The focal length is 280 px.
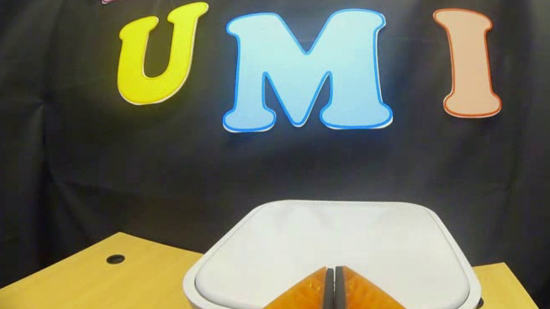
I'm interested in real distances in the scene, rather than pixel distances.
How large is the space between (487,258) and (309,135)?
57.9 cm

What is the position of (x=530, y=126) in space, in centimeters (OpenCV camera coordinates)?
(57.5, -7.9, 40.2)

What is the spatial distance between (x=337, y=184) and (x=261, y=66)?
0.313 m

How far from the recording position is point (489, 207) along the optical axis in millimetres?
461

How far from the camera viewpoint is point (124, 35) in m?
0.615

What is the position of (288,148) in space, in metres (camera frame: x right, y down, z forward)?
(0.026, -0.014, 0.540)

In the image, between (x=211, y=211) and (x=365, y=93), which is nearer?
(x=365, y=93)

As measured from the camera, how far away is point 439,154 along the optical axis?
0.475 m

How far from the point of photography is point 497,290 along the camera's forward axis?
33.6 cm

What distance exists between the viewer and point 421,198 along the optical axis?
49.7cm

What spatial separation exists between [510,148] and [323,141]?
43.5 cm

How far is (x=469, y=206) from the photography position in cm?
47.4

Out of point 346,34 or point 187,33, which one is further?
point 187,33

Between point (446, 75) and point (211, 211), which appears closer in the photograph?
point (446, 75)

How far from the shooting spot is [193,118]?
588mm

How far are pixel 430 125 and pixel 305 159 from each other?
268 millimetres

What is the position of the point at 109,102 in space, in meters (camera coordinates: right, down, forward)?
(-0.488, -0.163, 0.650)

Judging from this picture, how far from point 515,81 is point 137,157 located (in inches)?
37.75

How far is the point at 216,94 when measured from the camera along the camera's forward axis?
1.854ft

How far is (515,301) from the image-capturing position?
0.916 ft
